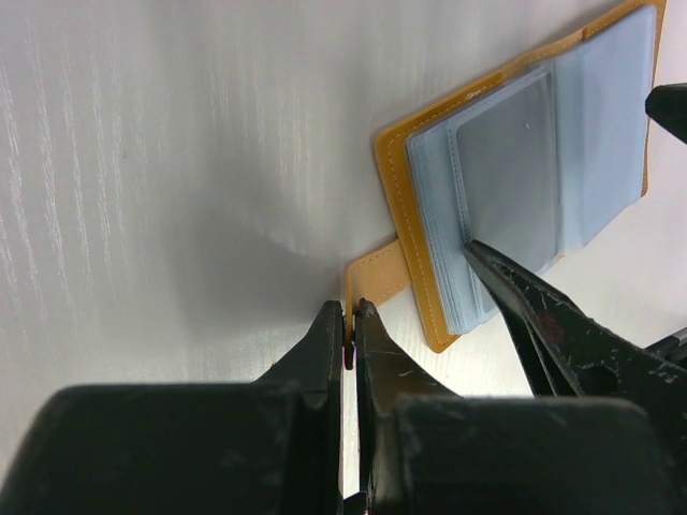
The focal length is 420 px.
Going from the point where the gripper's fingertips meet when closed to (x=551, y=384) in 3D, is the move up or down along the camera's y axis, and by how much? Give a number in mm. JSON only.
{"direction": "down", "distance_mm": 20}

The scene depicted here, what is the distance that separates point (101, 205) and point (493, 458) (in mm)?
103

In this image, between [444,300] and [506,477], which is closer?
[506,477]

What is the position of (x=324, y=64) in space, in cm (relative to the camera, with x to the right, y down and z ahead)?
(-0.7, -5.5, 11.8)

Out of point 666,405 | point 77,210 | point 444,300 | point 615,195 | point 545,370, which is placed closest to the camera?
point 666,405

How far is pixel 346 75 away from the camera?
122 millimetres

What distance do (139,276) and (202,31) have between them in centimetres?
6.4

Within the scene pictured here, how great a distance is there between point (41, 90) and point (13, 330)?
5.7 cm

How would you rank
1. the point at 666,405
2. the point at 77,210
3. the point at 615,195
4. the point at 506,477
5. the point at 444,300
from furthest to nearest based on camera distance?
the point at 615,195
the point at 444,300
the point at 77,210
the point at 666,405
the point at 506,477

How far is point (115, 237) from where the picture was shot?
4.12 inches

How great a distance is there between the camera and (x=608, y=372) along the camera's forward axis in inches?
3.60

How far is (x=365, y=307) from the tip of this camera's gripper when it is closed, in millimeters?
13

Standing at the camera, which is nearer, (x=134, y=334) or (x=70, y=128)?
(x=70, y=128)

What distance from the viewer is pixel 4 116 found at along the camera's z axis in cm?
8.6

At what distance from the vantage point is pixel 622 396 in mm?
84

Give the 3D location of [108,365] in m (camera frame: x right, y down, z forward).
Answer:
(-0.066, 0.029, 0.114)

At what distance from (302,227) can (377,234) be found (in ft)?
0.098

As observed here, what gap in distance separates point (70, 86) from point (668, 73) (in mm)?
261

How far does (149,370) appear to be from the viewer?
0.121m

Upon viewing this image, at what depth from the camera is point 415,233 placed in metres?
0.153

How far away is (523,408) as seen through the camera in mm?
33

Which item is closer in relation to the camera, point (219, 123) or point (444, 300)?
point (219, 123)

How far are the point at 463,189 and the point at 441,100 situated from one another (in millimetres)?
32

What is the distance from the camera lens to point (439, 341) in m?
0.183

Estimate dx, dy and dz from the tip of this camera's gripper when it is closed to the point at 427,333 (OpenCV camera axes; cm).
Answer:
(3.2, 1.3, 2.9)

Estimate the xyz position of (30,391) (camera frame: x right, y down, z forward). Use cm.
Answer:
(-8.2, 3.4, 10.6)

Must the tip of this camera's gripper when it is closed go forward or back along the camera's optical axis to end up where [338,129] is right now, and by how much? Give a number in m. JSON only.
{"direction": "back", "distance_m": 0.023}
